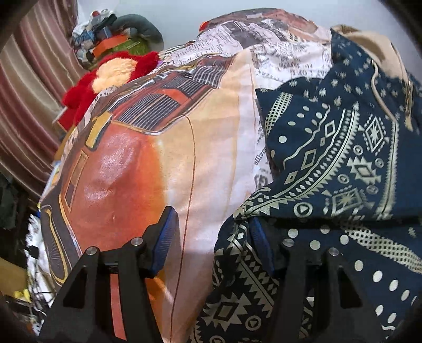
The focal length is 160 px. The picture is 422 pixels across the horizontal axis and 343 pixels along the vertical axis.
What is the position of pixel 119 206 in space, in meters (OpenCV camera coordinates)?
(-0.069, 0.026, 0.105)

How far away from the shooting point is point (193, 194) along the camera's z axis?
0.412 ft

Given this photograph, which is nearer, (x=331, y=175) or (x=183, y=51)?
(x=331, y=175)

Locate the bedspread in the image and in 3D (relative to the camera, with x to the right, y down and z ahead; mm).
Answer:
[147, 163], at (-50, -6, 120)

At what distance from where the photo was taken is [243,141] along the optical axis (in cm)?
15.6

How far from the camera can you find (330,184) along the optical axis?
0.106m

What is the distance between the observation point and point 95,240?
0.297 ft

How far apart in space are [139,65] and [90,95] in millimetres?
146

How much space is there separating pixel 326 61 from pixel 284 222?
0.247 metres

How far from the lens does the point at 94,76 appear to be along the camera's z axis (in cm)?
28.3

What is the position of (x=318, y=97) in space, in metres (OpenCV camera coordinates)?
(0.133, -0.092, 0.155)

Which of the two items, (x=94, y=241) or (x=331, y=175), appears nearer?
(x=94, y=241)

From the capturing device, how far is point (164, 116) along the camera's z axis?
0.455ft

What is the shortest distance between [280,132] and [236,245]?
11.7cm

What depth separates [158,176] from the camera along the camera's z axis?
120mm

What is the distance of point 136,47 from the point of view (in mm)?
974

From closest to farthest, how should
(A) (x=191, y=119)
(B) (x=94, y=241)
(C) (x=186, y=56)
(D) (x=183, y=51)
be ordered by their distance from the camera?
1. (B) (x=94, y=241)
2. (A) (x=191, y=119)
3. (C) (x=186, y=56)
4. (D) (x=183, y=51)

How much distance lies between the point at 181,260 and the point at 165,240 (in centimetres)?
3.8
